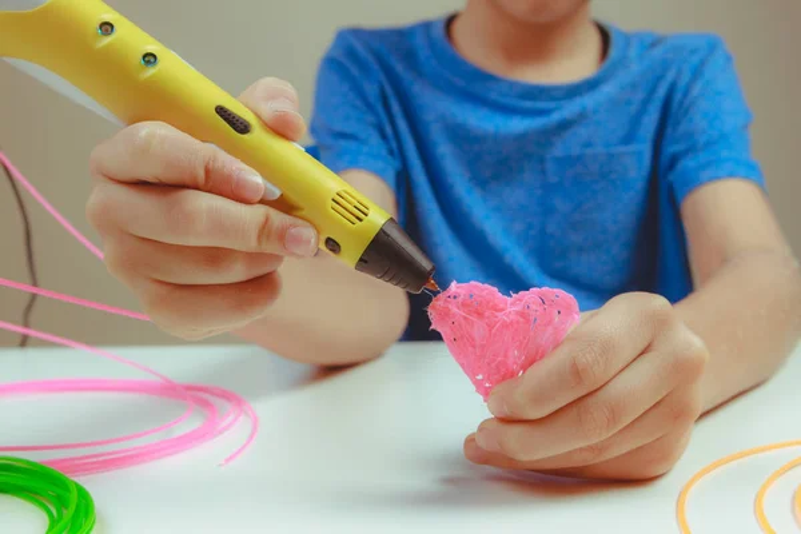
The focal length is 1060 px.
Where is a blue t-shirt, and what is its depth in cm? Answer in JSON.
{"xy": [536, 158], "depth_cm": 79.8}
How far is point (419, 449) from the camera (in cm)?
52.0
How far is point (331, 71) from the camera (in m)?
0.830
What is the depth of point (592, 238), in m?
0.798
